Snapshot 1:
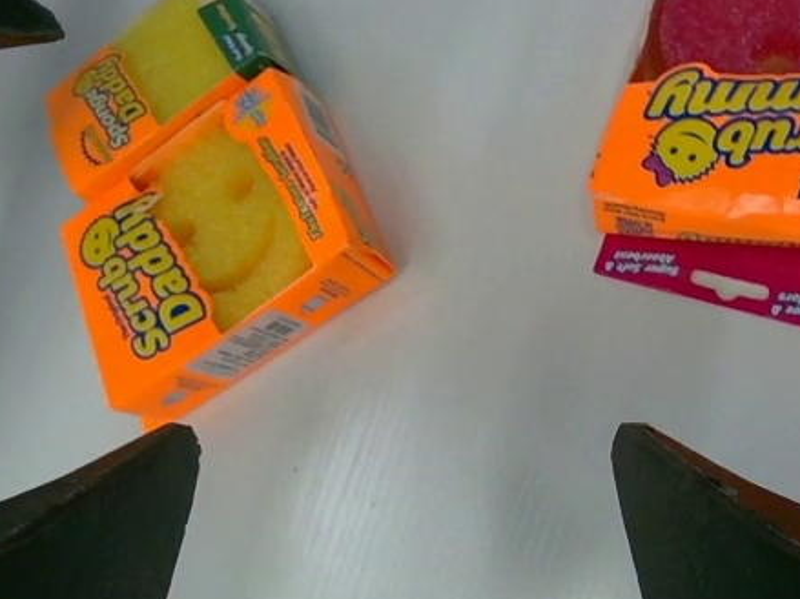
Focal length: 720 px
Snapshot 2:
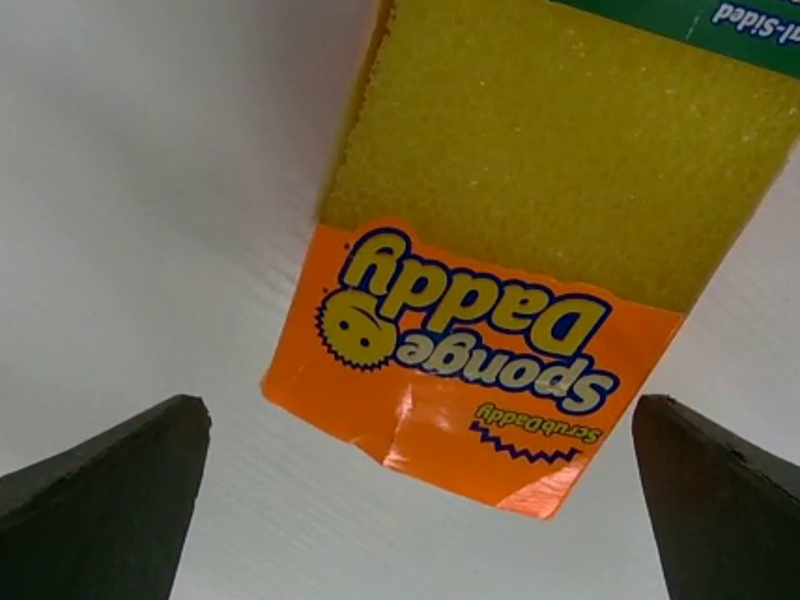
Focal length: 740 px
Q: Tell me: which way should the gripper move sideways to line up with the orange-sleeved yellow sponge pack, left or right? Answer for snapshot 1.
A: Left.
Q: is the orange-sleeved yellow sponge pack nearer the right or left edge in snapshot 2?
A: Right.
